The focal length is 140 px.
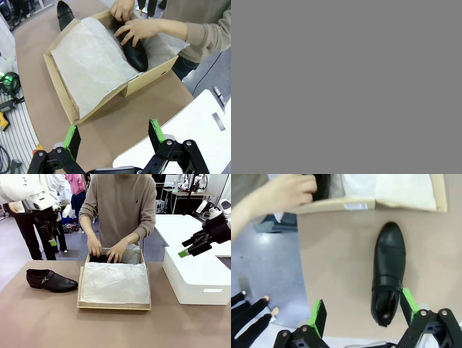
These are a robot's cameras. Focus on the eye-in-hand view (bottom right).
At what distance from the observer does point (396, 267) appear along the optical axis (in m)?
0.326

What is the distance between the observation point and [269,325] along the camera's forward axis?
172.0 cm

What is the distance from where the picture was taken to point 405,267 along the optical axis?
0.375 meters

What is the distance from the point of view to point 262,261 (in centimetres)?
151.5

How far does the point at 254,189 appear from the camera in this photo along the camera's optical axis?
368 mm

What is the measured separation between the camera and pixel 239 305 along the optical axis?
1.633 metres

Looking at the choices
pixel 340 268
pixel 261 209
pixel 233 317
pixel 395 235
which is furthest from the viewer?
pixel 233 317

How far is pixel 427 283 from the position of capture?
1.221 feet

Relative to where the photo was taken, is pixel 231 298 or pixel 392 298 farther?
pixel 231 298

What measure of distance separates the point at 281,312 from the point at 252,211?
1790mm

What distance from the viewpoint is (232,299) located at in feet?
4.993

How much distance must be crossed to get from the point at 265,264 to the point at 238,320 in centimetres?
76.4

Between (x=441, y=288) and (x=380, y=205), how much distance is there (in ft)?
1.042

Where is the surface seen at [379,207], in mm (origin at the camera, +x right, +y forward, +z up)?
(90, 351, 147)

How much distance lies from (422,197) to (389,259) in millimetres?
189

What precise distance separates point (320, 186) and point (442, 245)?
0.371m

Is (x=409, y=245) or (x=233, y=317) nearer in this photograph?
(x=409, y=245)

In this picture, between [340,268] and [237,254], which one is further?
[237,254]

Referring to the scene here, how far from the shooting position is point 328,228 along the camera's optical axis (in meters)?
0.388

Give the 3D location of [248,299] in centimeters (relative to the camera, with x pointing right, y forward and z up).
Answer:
(-154.6, 173.8, -59.3)

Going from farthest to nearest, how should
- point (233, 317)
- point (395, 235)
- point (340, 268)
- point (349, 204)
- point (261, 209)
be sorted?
point (233, 317), point (340, 268), point (395, 235), point (349, 204), point (261, 209)

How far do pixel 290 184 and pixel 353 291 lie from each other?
13.18 inches

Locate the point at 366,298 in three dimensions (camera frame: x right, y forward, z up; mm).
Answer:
(64, 415, -118)
